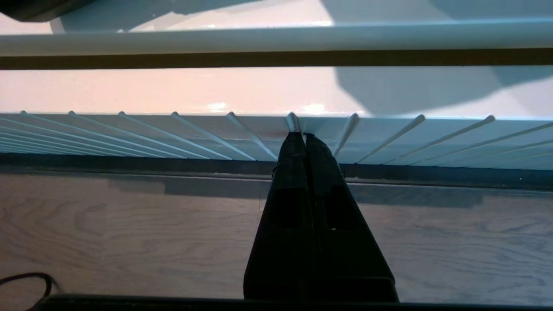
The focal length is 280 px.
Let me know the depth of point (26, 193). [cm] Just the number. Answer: 57.1
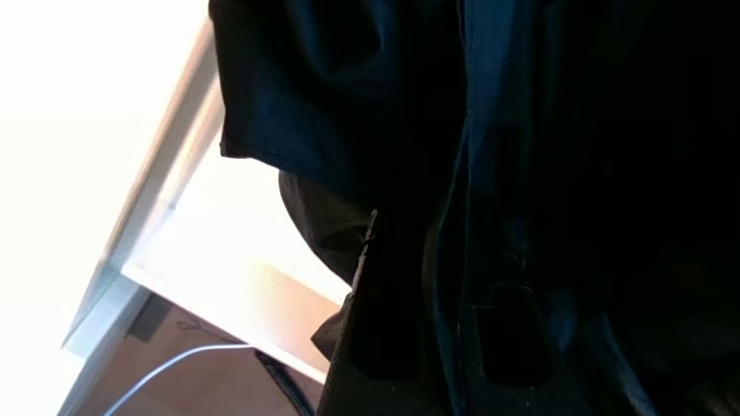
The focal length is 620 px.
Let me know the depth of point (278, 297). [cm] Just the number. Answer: 47.8
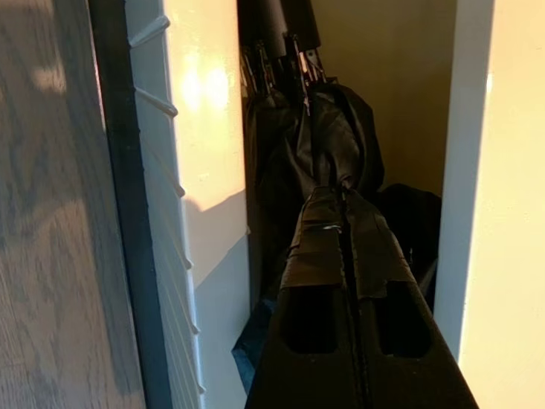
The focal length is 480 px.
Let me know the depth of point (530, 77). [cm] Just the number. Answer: 14.7
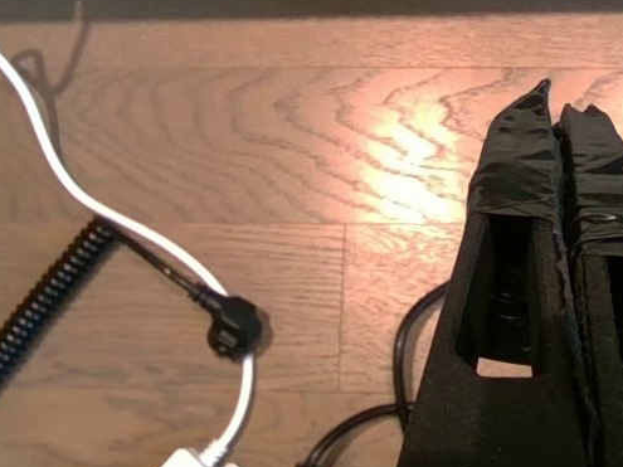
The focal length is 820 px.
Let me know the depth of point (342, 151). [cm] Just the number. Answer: 66.8
